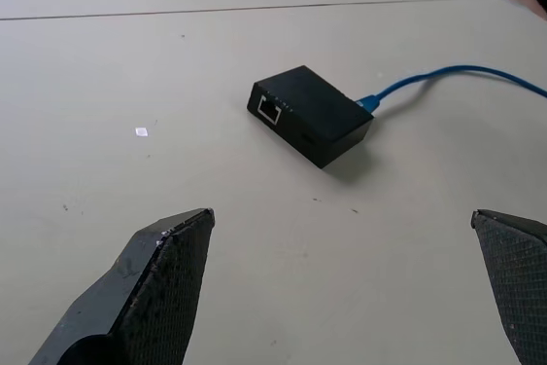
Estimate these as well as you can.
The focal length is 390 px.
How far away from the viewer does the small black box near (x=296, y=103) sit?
21 centimeters.

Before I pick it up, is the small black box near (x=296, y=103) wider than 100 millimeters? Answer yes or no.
No.

